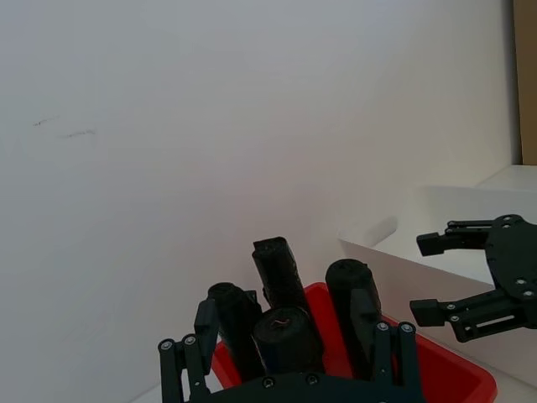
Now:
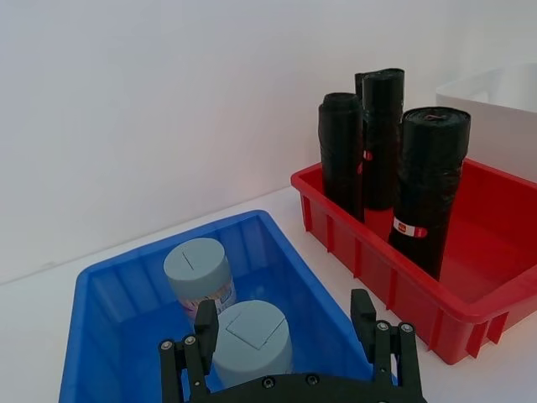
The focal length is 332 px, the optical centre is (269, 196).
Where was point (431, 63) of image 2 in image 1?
[343, 198]
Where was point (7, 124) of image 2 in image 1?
out of view
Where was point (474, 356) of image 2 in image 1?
out of view
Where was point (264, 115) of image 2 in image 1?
[187, 288]
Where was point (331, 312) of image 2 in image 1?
out of view
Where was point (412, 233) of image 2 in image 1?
out of view
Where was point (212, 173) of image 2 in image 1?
[146, 354]
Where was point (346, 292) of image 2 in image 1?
out of view
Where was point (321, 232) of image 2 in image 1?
out of view
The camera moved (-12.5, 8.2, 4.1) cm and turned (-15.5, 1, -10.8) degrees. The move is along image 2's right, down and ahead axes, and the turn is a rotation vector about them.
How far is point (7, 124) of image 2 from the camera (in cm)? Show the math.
Match in image 1: out of view, so can't triangulate
Depth by eye ≈ 31.5 cm
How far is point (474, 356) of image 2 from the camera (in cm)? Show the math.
Match in image 1: out of view, so can't triangulate
Depth by eye ≈ 24.4 cm
